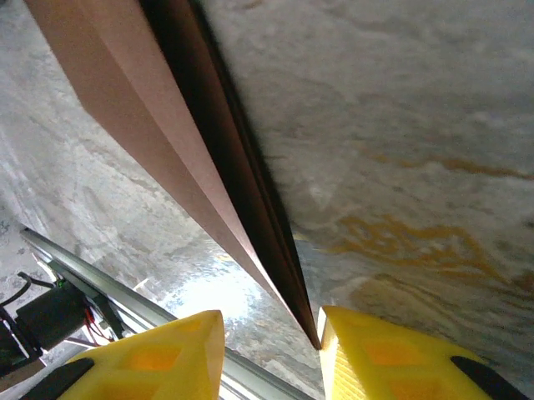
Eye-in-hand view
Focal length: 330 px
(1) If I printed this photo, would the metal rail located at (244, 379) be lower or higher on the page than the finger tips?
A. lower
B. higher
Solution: A
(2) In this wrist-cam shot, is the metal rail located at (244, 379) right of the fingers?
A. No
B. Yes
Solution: A
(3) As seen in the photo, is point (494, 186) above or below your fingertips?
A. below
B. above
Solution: B
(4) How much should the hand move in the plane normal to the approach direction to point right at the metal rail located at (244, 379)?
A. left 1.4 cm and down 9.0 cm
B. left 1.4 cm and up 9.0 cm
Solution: A
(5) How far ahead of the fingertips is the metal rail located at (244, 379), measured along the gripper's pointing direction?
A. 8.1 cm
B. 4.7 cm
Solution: B
